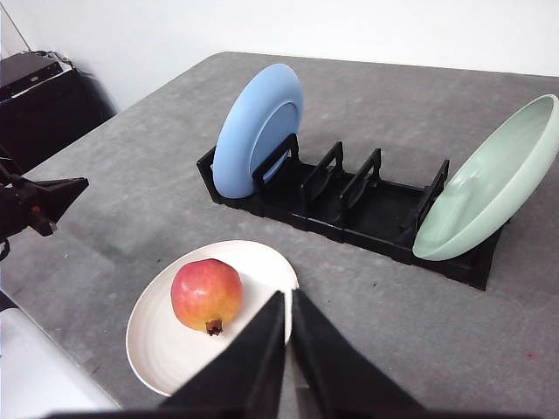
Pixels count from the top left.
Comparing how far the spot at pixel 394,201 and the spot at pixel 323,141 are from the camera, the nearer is the spot at pixel 394,201.
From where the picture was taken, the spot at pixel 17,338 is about 50.8 cm away.
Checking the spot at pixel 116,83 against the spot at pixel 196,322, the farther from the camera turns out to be the spot at pixel 116,83.
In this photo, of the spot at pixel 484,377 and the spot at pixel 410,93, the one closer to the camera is the spot at pixel 484,377.
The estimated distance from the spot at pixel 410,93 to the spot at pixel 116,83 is 132.0 cm.
